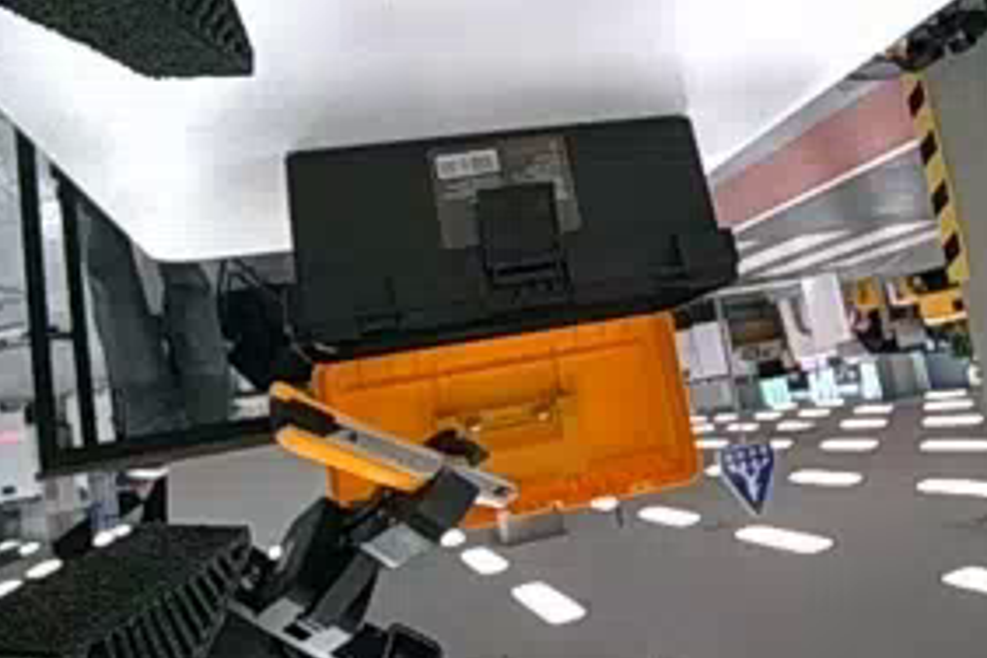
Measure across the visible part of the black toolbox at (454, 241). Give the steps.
Actual size: about 32.8 cm
Opposite edges: (295, 258), (713, 216)
Size in pixels = sqrt((713 - 295)^2 + (258 - 216)^2) = 420 px
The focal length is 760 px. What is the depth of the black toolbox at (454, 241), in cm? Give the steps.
Depth = focal length * actual size / size in pixels = 760 * 32.8 / 420 = 59.4 cm
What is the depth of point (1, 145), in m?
2.136
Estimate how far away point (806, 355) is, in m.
9.673
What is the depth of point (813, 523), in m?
6.879
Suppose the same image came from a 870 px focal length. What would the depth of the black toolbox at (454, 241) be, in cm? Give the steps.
Depth = focal length * actual size / size in pixels = 870 * 32.8 / 420 = 67.9 cm
